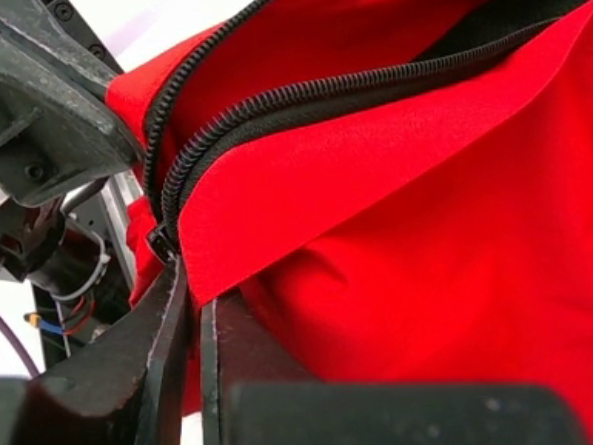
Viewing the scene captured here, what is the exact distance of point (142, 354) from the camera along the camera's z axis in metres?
0.087

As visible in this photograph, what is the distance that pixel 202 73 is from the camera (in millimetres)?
152

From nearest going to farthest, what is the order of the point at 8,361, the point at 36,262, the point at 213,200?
1. the point at 213,200
2. the point at 36,262
3. the point at 8,361

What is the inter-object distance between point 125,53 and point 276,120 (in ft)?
2.048

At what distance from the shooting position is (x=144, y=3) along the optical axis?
2.321ft

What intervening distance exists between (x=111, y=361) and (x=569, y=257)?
19.7cm

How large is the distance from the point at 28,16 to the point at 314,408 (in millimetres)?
163

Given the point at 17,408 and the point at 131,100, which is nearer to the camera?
the point at 17,408

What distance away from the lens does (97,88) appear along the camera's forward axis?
14.5cm

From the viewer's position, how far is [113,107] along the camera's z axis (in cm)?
14.2

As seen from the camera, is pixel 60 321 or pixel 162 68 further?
pixel 60 321

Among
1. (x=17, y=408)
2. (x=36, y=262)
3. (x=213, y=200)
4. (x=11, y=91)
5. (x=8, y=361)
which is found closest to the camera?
(x=17, y=408)

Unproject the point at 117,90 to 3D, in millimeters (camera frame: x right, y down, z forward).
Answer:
(-43, -32, 139)

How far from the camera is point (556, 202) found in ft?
0.772

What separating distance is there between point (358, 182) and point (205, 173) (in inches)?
1.40

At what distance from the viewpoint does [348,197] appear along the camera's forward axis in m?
0.141

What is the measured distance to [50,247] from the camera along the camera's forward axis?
0.449m

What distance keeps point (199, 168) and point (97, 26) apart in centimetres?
64.1

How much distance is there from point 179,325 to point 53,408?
67 mm

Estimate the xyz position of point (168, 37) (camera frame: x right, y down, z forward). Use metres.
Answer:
(-0.146, -0.211, 0.672)

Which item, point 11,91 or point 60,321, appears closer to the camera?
point 11,91

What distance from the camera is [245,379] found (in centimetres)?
7.9

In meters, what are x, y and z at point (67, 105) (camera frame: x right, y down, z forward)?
(-0.057, -0.029, 0.144)
